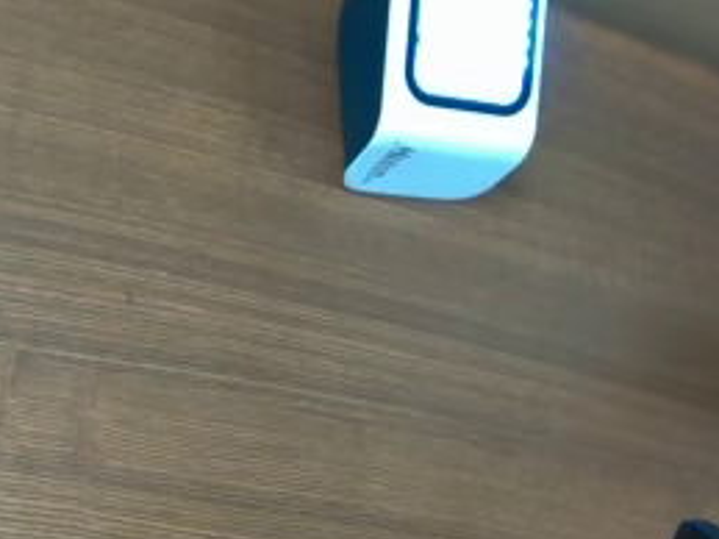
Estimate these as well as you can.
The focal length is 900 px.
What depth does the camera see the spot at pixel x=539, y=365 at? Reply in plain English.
The spot at pixel x=539, y=365 has a depth from the camera of 50.9 cm.
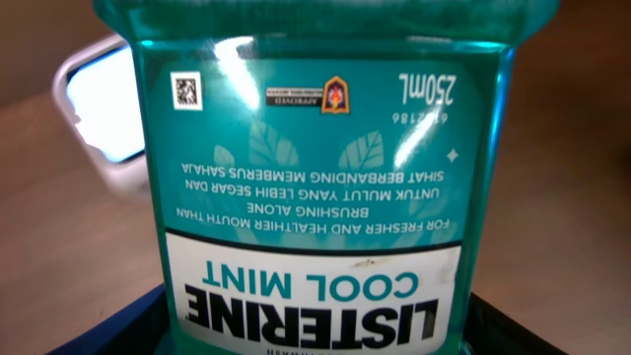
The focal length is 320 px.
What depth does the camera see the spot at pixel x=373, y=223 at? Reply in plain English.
The spot at pixel x=373, y=223 has a depth from the camera of 5.6 cm.
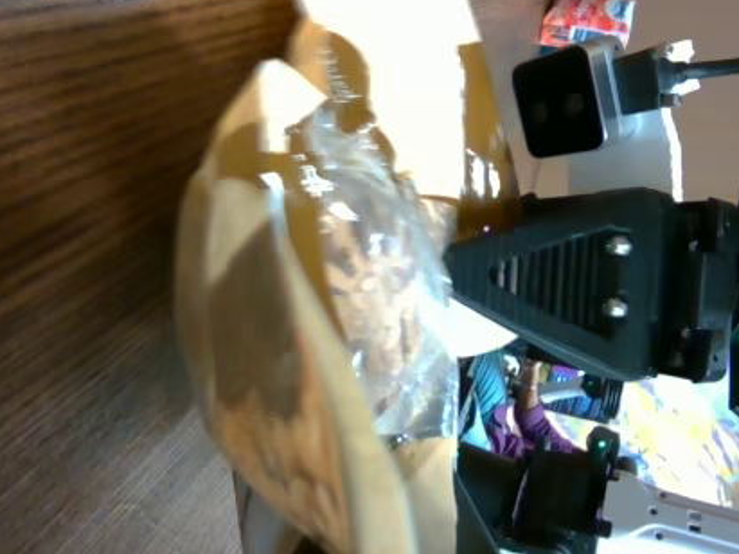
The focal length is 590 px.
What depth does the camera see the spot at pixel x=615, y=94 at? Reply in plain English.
The spot at pixel x=615, y=94 has a depth from the camera of 21.0 cm.
